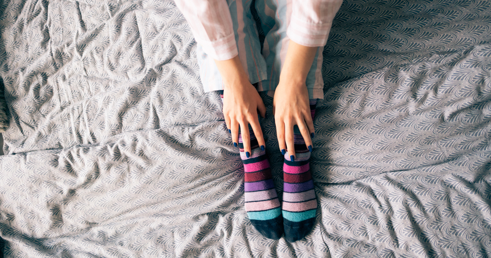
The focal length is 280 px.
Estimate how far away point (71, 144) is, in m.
0.646
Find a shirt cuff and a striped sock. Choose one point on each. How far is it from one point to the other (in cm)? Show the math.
Shirt cuff: pixel (309, 32), depth ~ 48.0 cm
Striped sock: pixel (260, 191), depth ~ 62.2 cm
Difference across the image ~ 30.8 cm
Depth difference = 62.2 - 48.0 = 14.2 cm
Distance = sqrt(difference across the image**2 + depth difference**2) = sqrt(30.8**2 + 14.2**2) = 33.9 cm
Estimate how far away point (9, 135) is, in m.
0.664
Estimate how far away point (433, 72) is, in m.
0.575
